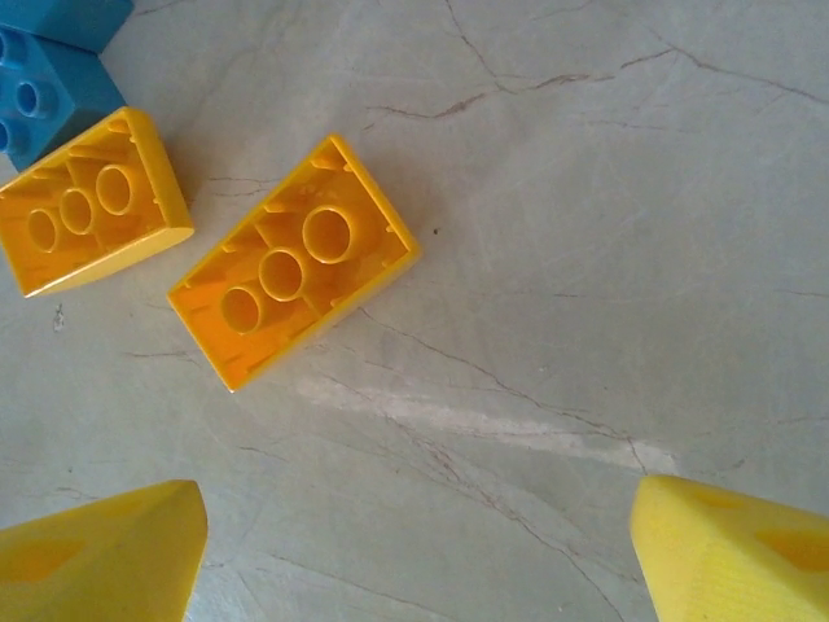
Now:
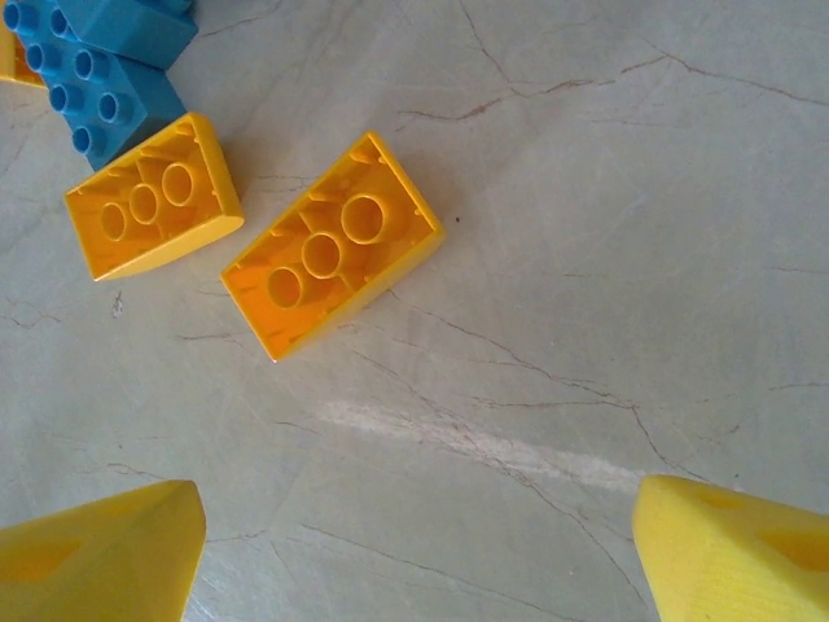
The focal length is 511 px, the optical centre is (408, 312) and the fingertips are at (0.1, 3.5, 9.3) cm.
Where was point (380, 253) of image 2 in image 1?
[349, 268]
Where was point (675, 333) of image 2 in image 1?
[676, 360]
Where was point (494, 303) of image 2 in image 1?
[477, 325]
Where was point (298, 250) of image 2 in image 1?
[255, 268]
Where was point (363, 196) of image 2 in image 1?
[327, 208]
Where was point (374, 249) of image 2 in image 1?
[342, 266]
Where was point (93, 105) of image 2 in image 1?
[10, 95]
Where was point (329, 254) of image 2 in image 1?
[290, 274]
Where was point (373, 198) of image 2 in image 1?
[339, 211]
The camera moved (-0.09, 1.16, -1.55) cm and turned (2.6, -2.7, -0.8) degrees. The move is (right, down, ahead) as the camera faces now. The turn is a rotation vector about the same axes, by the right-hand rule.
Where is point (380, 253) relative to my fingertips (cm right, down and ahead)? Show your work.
Same point in image 1: (349, 268)
Lens distortion: small
Without the rotation = (349, 268) rotated by (-2.6, 2.7, 0.8) degrees = (374, 291)
Parallax in y = 291 − 253 = 38 px
Pixels from centre = 291 − 312 = -21 px
Depth = (focal length × move down − pixels from centre × move ahead) / parallax = (511 × 1.16 − (-21) × (-1.55)) / 38 = (592.76 − 32.55) / 38 = 560.21 / 38 = 14.7 cm
Right of the camera = (x − centre x) × depth / focal length = (380 − 408) × 14.7 / 511 = -0.8 cm
Down from the camera = (y − centre y) × depth / focal length = (253 − 312) × 14.7 / 511 = -1.7 cm
From the fingertips = (right, down, depth) − fingertips = (-0.8, -1.7, 14.7) − (0.1, 3.5, 9.3) = (-0.9, -5.2, 5.4) cm
Between the fingers? no
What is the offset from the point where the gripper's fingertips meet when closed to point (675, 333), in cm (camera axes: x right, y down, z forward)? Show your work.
Same point in image 1: (676, 360)
Lens distortion: small
Without the rotation = (676, 360) rotated by (-2.6, 2.7, 0.8) degrees = (708, 389)
Parallax in y = 389 − 333 = 56 px
Pixels from centre = 389 − 312 = 77 px
Depth = (focal length × move down − pixels from centre × move ahead) / parallax = (511 × 1.16 − 77 × (-1.55)) / 56 = (592.76 − (-119.35)) / 56 = 712.11 / 56 = 12.7 cm
Right of the camera = (x − centre x) × depth / focal length = (675 − 408) × 12.7 / 511 = 6.6 cm
Down from the camera = (y − centre y) × depth / focal length = (333 − 312) × 12.7 / 511 = 0.5 cm
From the fingertips = (right, down, depth) − fingertips = (6.6, 0.5, 12.7) − (0.1, 3.5, 9.3) = (6.5, -3.0, 3.4) cm
Between the fingers? no
